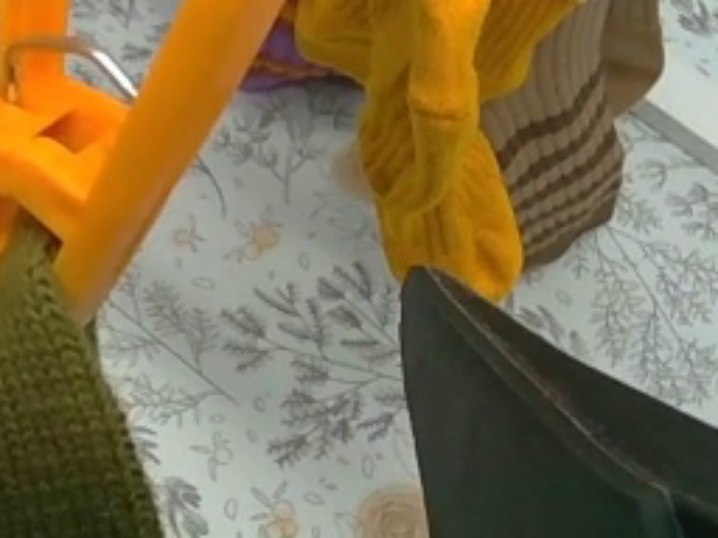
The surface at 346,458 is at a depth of 19.9 in.
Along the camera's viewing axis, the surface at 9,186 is 4.1 in out.
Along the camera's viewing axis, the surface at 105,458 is 4.2 in out.
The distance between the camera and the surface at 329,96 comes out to 23.5 in.
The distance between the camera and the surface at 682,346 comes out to 20.6 in.
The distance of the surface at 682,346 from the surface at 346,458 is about 6.2 in.
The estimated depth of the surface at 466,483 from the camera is 4.8 in.
